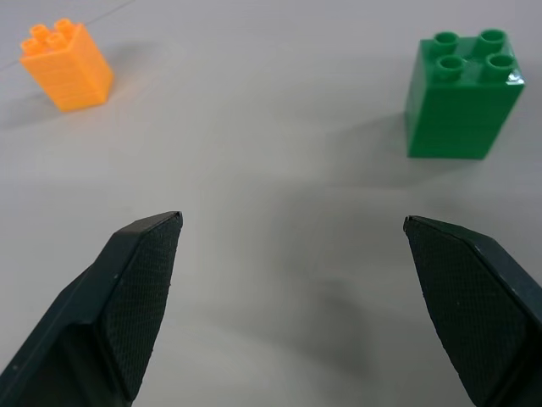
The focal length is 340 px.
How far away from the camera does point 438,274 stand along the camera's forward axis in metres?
0.084

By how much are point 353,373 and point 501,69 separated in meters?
0.111

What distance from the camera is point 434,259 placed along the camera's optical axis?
0.084 m

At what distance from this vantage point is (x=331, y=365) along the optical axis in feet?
0.332

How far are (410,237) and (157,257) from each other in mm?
70

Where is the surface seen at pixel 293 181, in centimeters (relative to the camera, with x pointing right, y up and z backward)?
(1.0, 1.0, -14.6)

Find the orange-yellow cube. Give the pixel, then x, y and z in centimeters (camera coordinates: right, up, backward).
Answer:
(67, 64), at (-11.9, 8.2, -19.3)

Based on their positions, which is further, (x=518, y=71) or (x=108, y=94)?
(x=108, y=94)

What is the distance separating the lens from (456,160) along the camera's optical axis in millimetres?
140

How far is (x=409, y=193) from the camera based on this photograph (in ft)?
0.442

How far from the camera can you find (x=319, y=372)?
0.101 meters

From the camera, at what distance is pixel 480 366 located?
6.6 cm

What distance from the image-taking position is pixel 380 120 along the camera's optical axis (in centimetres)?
15.9

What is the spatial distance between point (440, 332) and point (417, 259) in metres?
0.021

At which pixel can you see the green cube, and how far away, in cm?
(463, 95), 12.1 cm

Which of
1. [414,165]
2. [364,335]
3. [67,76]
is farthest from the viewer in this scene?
[67,76]

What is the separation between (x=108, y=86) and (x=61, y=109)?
3.4cm

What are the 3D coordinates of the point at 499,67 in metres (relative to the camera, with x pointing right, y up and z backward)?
(0.078, 0.047, -0.112)

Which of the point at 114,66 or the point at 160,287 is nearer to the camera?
the point at 160,287
